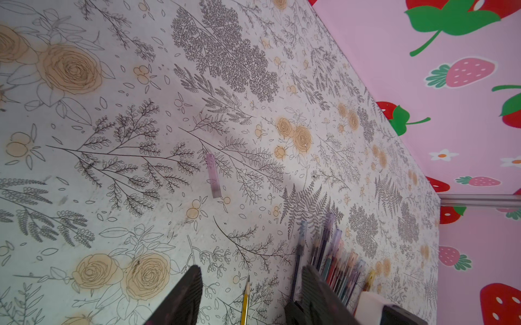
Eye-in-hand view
Determine whether the pencils is within 17 cm of the end-effector fingertips.
Options: Yes | No
No
Forward distance along the gripper's axis, fingertips to the loose translucent purple cap?
Options: 25 cm | 12 cm
12 cm
How should the TCP move, along its own three axes, to reach the yellow pencil?
Options: left 1 cm; down 15 cm; forward 6 cm | left 1 cm; up 15 cm; forward 6 cm
left 1 cm; down 15 cm; forward 6 cm
what's the side-to-side gap from the fingers to the loose translucent purple cap
Options: right 5 cm | left 5 cm
left 5 cm
